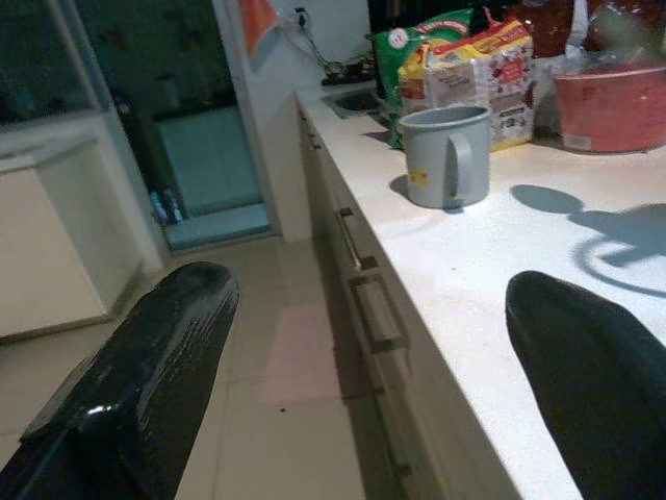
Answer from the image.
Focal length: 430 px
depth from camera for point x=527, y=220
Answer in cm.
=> 34.5
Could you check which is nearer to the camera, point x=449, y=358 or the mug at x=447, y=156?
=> point x=449, y=358
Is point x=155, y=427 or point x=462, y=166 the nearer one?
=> point x=155, y=427
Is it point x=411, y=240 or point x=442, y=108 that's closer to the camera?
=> point x=411, y=240
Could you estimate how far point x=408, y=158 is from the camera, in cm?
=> 40.6
